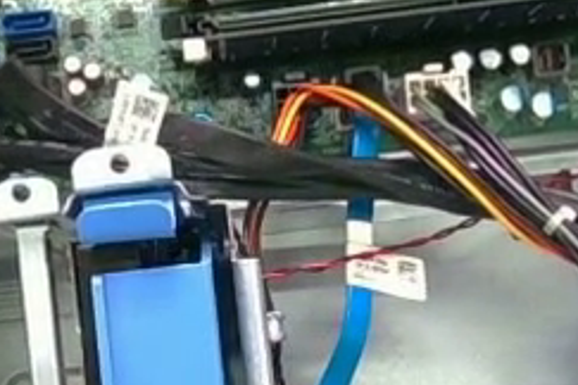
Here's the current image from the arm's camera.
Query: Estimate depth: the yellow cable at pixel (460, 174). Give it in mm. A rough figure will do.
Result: 247 millimeters.
